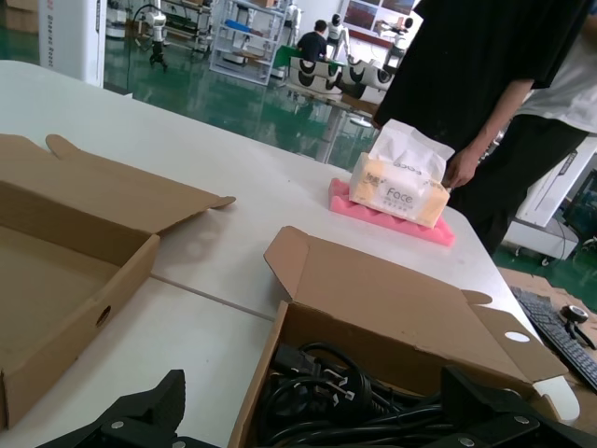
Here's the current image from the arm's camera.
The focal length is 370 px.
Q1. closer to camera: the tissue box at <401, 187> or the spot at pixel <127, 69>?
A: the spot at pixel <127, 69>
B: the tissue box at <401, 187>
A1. B

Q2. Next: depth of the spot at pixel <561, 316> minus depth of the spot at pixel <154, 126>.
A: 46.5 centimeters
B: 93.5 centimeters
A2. A

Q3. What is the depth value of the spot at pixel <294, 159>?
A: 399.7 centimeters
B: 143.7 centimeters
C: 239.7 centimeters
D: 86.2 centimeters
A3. D

